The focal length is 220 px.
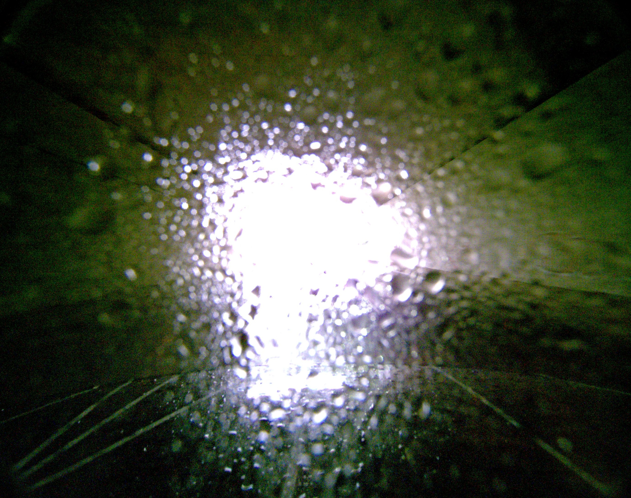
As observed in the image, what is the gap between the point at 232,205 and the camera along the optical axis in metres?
17.1

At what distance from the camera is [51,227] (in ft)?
17.9

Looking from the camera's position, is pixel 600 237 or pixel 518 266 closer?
pixel 600 237

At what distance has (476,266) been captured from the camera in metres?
10.4

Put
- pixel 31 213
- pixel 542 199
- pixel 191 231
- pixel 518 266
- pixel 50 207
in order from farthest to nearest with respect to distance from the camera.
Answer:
1. pixel 191 231
2. pixel 518 266
3. pixel 542 199
4. pixel 50 207
5. pixel 31 213

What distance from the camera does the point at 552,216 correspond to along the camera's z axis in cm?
700

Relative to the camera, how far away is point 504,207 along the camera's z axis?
8.81 metres

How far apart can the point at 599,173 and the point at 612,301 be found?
3.30m

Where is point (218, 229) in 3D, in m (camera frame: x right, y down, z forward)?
(-6.50, -1.46, 14.69)

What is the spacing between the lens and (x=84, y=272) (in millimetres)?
6219

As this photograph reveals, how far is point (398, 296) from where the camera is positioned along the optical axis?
25.2ft

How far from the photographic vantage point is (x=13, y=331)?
434cm

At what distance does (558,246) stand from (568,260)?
49cm

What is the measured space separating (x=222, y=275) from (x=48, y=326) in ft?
29.1

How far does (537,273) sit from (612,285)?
1913 millimetres

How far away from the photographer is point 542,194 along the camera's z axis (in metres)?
7.31

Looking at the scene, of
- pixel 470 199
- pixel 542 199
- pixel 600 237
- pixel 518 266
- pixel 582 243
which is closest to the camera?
pixel 600 237

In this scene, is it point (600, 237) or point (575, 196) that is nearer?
point (600, 237)

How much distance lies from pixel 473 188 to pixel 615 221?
5.50 meters

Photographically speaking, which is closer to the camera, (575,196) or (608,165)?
(608,165)

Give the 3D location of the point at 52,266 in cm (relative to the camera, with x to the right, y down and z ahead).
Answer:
(-653, 37, 549)

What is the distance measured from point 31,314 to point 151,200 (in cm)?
512

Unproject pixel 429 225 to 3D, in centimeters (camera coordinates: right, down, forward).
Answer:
(753, -172, 1488)
